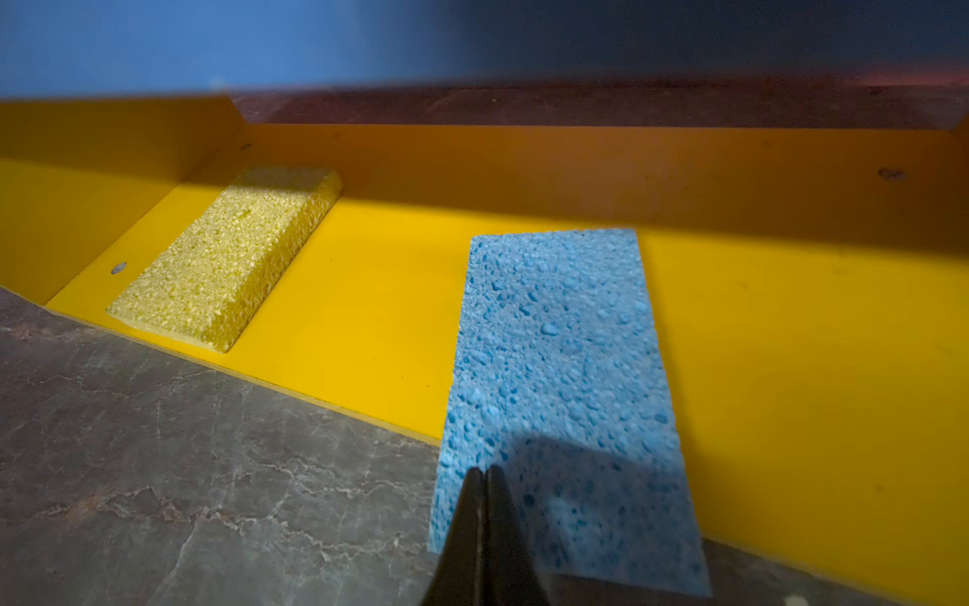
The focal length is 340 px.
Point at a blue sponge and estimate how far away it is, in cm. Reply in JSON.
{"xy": [561, 367], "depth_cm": 12.1}
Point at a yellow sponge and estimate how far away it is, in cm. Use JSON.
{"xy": [225, 256], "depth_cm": 18.8}
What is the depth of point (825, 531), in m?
0.097
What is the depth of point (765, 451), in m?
0.109
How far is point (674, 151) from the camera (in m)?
0.193
